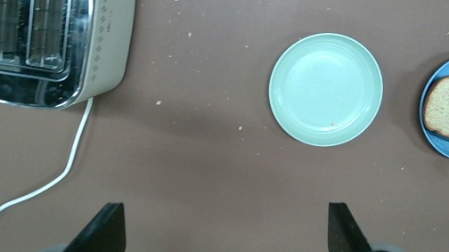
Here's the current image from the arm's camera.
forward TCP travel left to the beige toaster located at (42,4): 10.6 inches
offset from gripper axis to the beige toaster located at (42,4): 9.7 inches left, then 5.2 inches up
